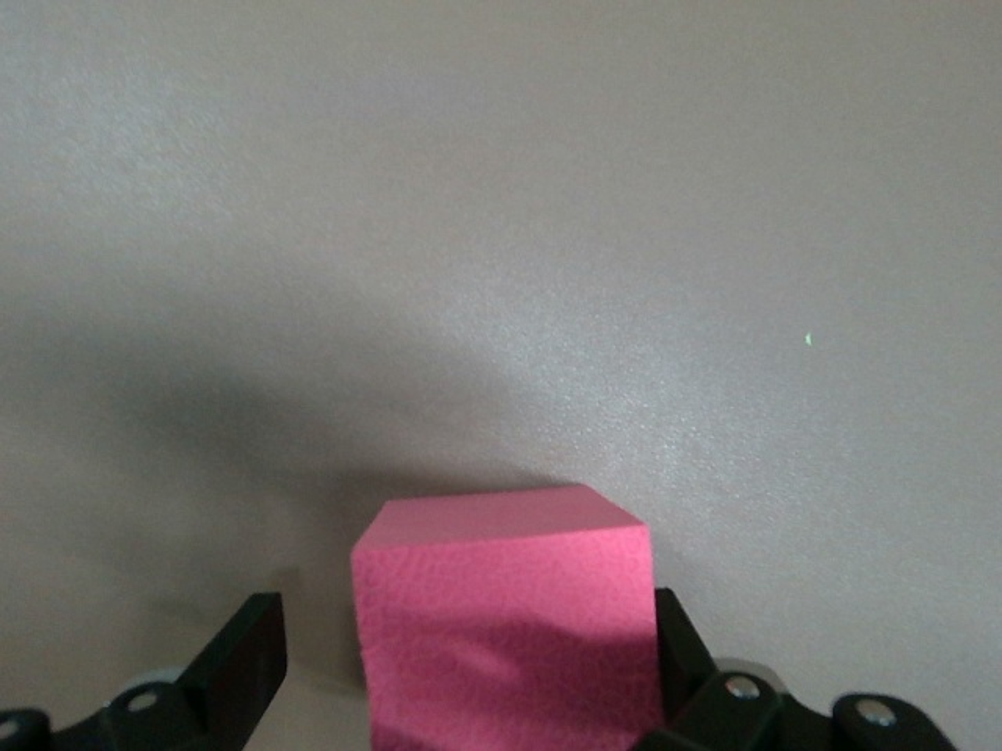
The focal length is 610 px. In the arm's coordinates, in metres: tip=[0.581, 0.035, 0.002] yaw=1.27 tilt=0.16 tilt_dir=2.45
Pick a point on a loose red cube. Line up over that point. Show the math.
Loose red cube: at (501, 603)
Spot straight below the gripper: (464, 598)
Error right in the image ≈ 0.007 m
Error up in the image ≈ 0.015 m
Image right, in the arm's axes = (cos(yaw), sin(yaw)) = (cos(1.27), sin(1.27)) = (0.296, 0.955)
Image up, in the arm's axes = (-sin(yaw), cos(yaw)) = (-0.955, 0.296)
Move = error right × image right + error up × image up = 0.007 × (0.296, 0.955) + 0.015 × (-0.955, 0.296) = (-0.012, 0.011) m
Goal = tip + move = (0.581, 0.035) + (-0.012, 0.011) = (0.569, 0.046) m
Distance to move = √((-0.012)² + 0.011²) = 0.016 m
Lined up before moving (within 0.02 m)? 0.016 < 0.02, so yes
